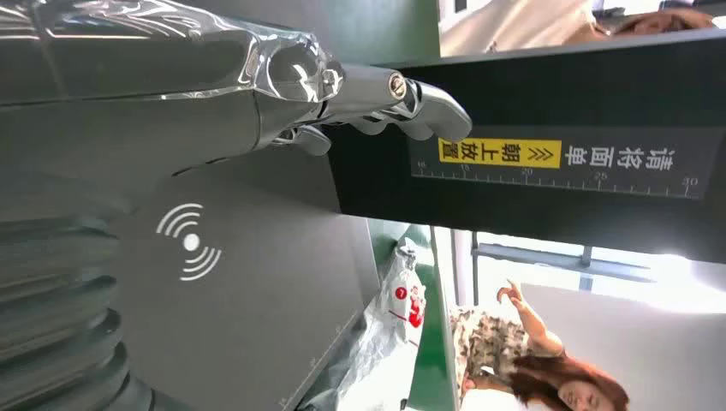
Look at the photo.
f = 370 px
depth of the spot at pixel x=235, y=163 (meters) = 0.250
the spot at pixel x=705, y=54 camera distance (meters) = 0.184
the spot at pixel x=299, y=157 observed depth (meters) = 0.300
